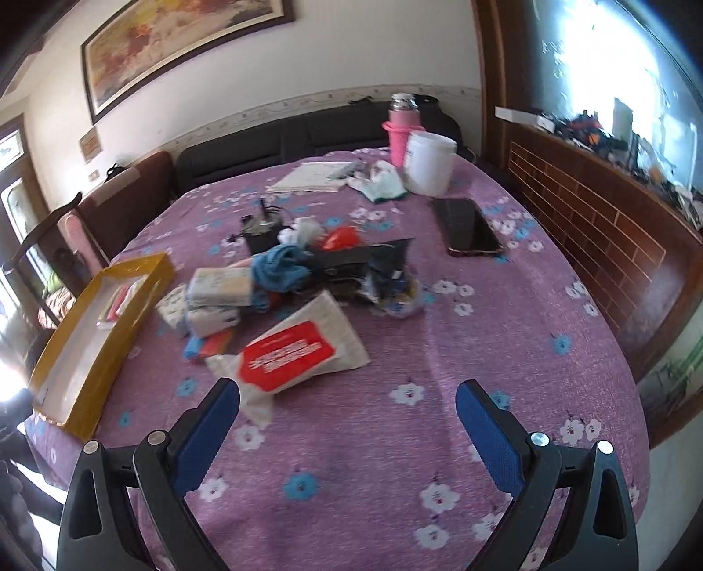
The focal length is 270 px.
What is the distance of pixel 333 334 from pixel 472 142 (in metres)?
1.942

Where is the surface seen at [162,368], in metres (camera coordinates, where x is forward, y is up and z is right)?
(0.244, -0.072, -0.206)

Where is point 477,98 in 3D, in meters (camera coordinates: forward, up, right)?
(1.267, 1.389, 0.879)

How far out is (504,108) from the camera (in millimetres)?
870

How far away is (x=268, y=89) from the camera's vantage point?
50.70 inches

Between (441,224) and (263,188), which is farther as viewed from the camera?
(263,188)

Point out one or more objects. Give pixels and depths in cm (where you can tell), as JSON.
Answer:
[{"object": "phone", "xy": [466, 229], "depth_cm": 34.2}, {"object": "blue cloth", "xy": [281, 268], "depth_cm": 24.5}, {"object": "white tub", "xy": [429, 163], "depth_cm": 39.1}, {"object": "pink bottle", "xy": [402, 132], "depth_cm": 49.7}, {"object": "brick-faced cabinet", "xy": [615, 229]}, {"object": "red label", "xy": [295, 352], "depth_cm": 20.7}]

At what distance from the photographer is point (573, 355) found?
0.188 metres

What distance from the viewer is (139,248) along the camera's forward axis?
18.76 inches

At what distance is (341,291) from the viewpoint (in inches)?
10.80

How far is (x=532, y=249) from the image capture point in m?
0.285

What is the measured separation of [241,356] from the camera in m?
0.192

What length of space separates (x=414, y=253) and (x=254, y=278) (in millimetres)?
194

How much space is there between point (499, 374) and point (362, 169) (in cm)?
50.3

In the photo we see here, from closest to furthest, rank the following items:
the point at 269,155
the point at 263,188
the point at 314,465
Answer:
the point at 314,465
the point at 263,188
the point at 269,155

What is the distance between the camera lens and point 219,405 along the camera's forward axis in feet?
0.296

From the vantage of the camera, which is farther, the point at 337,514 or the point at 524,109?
the point at 524,109

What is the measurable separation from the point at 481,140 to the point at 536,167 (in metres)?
0.702
